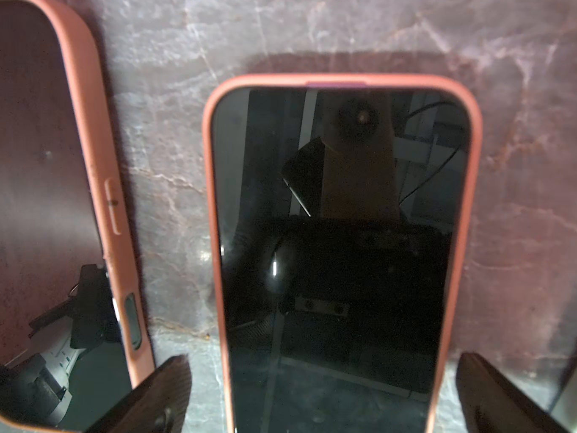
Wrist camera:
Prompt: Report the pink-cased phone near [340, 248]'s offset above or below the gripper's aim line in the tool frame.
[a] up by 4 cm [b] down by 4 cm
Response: [a]

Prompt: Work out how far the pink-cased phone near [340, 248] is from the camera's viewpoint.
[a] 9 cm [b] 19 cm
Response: [a]

